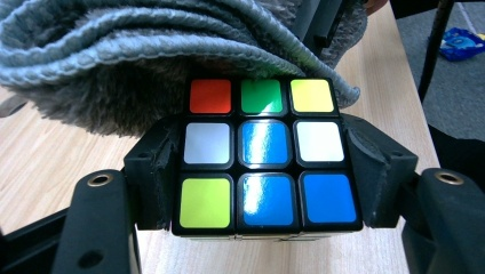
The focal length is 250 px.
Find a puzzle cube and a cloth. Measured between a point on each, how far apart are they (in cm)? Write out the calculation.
Puzzle cube: at (265, 156), depth ~ 8.7 cm
Cloth: at (142, 51), depth ~ 7.3 cm
Gap across the image ~ 5.0 cm
Depth gap = 8.7 - 7.3 = 1.4 cm
Straight-line distance = sqrt(gap across the image**2 + depth gap**2) = sqrt(5.0**2 + 1.4**2) = 5.2 cm
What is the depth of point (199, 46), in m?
0.084
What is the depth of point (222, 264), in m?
0.182
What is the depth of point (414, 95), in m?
0.236
